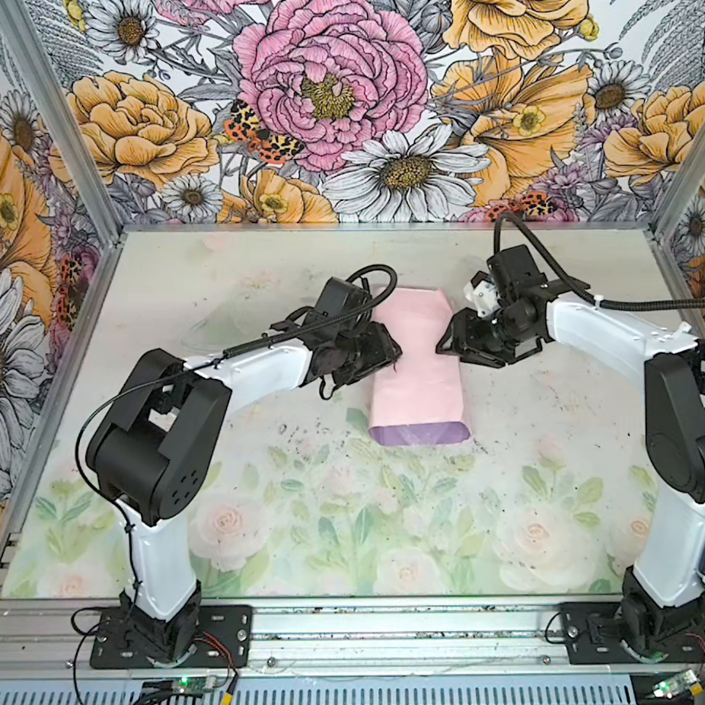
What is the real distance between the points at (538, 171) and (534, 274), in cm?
46.5
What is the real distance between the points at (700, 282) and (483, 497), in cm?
65.8
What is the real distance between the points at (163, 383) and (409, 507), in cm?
46.8
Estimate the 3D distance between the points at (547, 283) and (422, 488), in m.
0.38
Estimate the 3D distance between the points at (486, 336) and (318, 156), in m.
0.52
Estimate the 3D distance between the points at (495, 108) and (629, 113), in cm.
25.3
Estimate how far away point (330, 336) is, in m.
0.77
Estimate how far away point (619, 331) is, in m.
0.60
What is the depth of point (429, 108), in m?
1.07
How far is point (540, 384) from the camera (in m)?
1.00
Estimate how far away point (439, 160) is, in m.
1.17
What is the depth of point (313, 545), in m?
0.83
